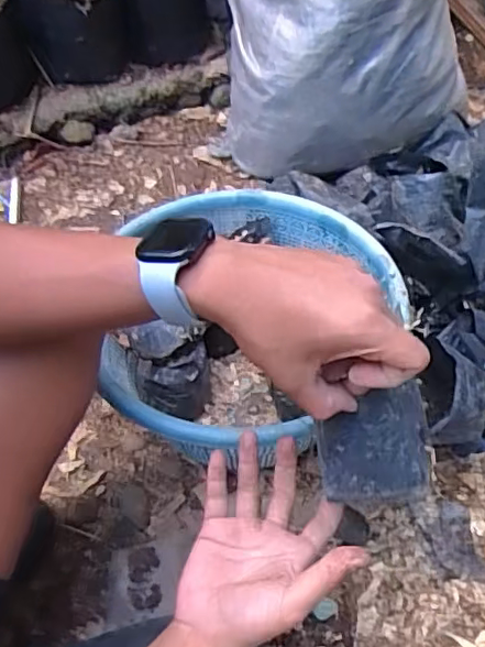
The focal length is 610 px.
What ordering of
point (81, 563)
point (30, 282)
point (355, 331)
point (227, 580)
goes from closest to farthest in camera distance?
point (355, 331)
point (30, 282)
point (227, 580)
point (81, 563)

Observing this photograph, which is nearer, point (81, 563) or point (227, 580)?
point (227, 580)

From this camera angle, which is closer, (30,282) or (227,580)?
(30,282)

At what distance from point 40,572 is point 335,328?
0.53 meters

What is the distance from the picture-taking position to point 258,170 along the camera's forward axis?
1.02 meters

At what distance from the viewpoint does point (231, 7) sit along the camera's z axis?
2.940 ft

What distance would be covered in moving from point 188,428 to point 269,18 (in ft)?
1.95

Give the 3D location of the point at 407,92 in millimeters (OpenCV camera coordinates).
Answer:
(251, -349, 899)

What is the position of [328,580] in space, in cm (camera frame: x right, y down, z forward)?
(5.9, 17.2, 41.7)

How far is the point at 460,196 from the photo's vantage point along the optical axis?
32.89 inches

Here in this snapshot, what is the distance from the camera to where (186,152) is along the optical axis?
3.515ft

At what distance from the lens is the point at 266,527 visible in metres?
0.49

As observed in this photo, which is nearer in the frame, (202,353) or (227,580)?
(227,580)

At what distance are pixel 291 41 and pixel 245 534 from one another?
66.1 cm

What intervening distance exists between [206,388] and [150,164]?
1.463 ft

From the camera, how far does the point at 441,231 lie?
0.81 meters

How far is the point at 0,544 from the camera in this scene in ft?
1.60

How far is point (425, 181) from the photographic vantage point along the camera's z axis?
0.79m

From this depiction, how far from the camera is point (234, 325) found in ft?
1.21

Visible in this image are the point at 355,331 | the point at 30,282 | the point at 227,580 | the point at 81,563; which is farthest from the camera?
the point at 81,563

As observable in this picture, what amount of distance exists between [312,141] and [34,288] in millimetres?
639

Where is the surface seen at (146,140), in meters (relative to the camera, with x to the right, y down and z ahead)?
(-0.164, -0.322, 1.067)

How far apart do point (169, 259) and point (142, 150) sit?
762mm
